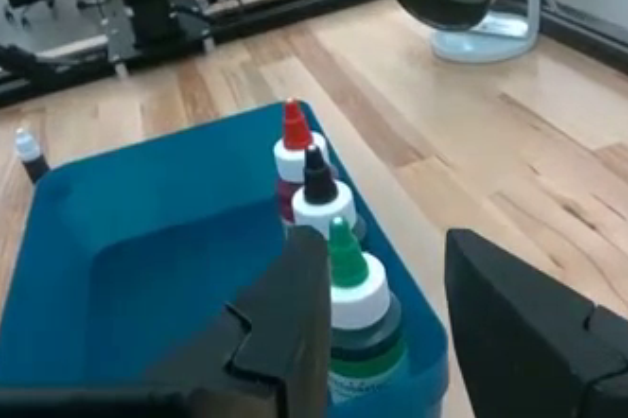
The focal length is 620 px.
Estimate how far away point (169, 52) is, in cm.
73.9
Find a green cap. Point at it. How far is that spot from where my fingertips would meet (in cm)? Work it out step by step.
Where the fingertips would meet: pixel (389, 250), depth ≈ 10.9 cm
Green cap: pixel (350, 271), depth ≈ 22.1 cm
Forward = object depth − fingertip depth = 22.1 − 10.9 = 11.2 cm
Right of the fingertips ≈ -0.3 cm
Down from the fingertips ≈ 2.7 cm
Total distance = √(forward² + right² + down²) = √(11.2² + (-0.3)² + 2.7²) = 11.5 cm
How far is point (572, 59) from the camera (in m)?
0.56
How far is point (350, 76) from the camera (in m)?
0.62
